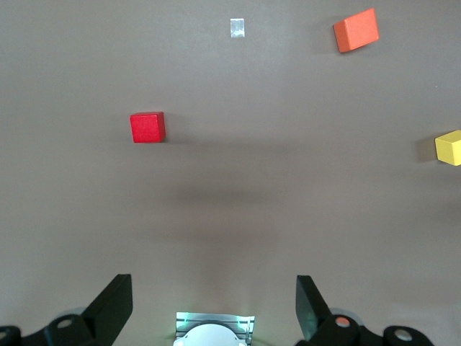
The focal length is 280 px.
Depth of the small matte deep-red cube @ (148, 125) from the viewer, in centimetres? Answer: I'd estimate 49.1 centimetres.
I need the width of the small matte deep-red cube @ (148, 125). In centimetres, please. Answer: Probably around 5.8 centimetres.
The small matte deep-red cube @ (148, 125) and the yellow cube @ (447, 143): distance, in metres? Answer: About 0.565 metres, straight-line.
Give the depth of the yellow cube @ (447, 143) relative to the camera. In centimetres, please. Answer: Approximately 53.3 centimetres.
